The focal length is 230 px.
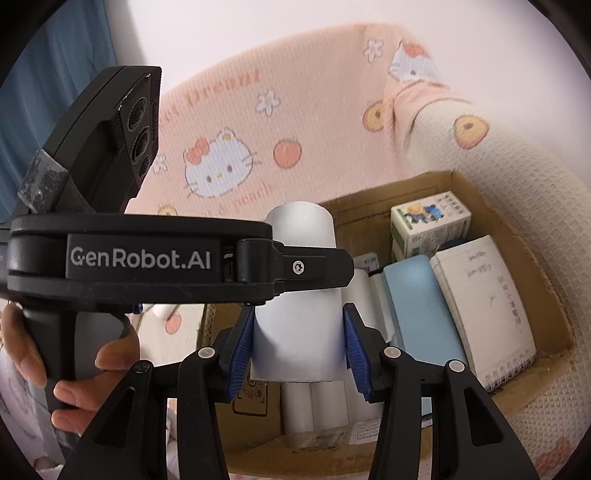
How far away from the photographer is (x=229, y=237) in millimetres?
63

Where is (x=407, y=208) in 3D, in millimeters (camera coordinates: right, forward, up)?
(126, 235, 41)

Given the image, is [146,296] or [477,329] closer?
[146,296]

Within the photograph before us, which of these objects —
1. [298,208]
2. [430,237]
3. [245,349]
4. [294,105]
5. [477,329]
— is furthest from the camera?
[294,105]

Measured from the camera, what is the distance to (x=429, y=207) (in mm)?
227

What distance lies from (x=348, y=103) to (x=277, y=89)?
13.6 centimetres

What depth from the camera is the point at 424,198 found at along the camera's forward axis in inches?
9.40

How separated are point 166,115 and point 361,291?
20.60 inches

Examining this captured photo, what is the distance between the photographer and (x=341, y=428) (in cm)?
20.1

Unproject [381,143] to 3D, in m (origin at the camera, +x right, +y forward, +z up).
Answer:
(0.161, 0.383, 0.195)

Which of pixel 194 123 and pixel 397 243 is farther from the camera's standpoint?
pixel 194 123

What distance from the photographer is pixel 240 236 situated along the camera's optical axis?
0.064 meters

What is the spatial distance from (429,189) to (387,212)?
64 mm

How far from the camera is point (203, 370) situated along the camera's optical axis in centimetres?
6.5

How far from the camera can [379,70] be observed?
301 millimetres

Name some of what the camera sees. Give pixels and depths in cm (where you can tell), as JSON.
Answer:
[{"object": "light blue flat case", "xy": [421, 307]}, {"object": "white spiral notebook", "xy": [488, 295], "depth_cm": 16.5}]

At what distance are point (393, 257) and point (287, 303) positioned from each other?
0.733 feet

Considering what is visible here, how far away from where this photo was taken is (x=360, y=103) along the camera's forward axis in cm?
35.0
